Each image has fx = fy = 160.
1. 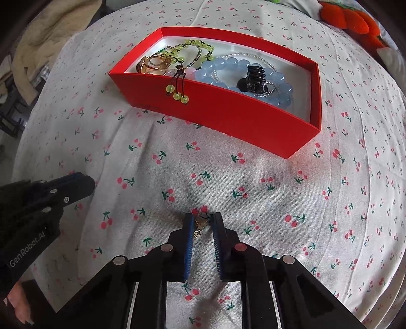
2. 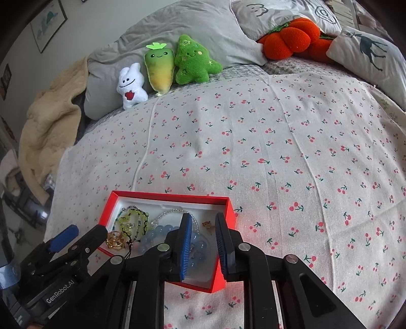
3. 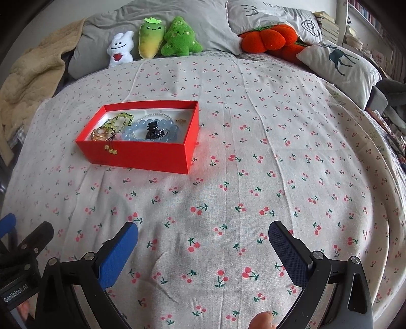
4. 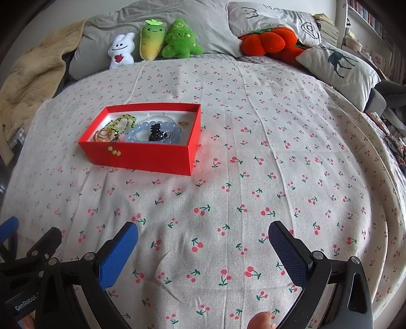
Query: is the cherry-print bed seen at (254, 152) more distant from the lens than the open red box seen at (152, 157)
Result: yes
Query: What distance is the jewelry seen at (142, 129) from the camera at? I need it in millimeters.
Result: Estimated at 212 mm.
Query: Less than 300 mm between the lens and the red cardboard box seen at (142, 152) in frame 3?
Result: yes
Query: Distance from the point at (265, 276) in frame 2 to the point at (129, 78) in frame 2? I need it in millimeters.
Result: approx 661 mm
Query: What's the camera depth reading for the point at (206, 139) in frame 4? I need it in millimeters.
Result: That's 252 mm.
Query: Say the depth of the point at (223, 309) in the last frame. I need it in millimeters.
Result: The depth is 111 mm.
